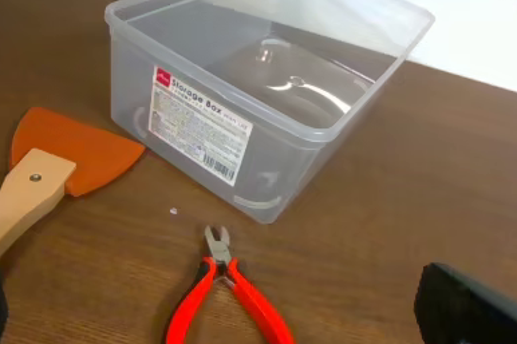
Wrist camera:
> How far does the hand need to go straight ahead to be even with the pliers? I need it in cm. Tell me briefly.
13.8cm.
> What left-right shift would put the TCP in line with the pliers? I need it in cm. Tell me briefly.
Best guess: 0.2cm right.
